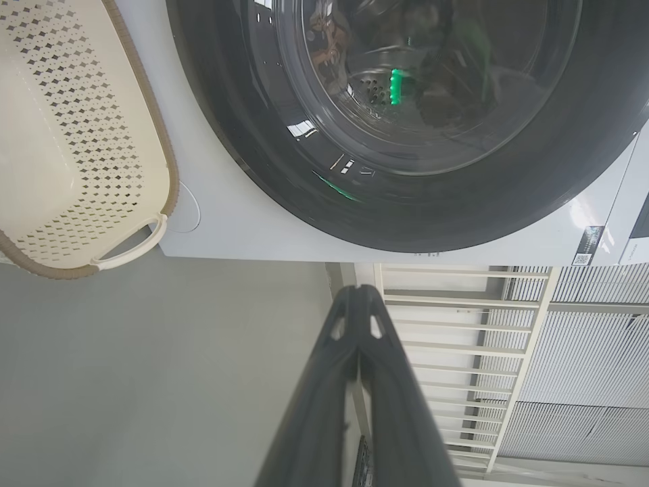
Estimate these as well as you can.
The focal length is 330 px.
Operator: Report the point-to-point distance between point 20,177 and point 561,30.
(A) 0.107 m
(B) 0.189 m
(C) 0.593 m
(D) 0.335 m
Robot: C
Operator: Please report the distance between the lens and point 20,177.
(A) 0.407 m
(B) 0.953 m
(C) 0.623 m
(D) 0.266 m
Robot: A
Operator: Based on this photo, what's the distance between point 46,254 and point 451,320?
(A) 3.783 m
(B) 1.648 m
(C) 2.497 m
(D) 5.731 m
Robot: B
